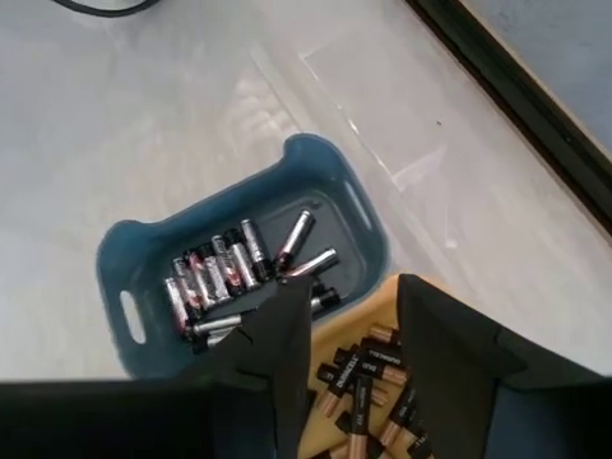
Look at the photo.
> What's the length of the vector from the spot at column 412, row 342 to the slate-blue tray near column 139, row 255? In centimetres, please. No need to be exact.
About 22 centimetres.
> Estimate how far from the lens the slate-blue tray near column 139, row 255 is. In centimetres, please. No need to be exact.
About 27 centimetres.
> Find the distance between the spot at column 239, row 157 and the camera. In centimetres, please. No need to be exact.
About 31 centimetres.
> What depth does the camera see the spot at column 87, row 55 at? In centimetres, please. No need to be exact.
About 37 centimetres.
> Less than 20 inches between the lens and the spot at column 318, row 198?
Yes.
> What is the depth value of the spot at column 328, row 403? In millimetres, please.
About 238 millimetres.
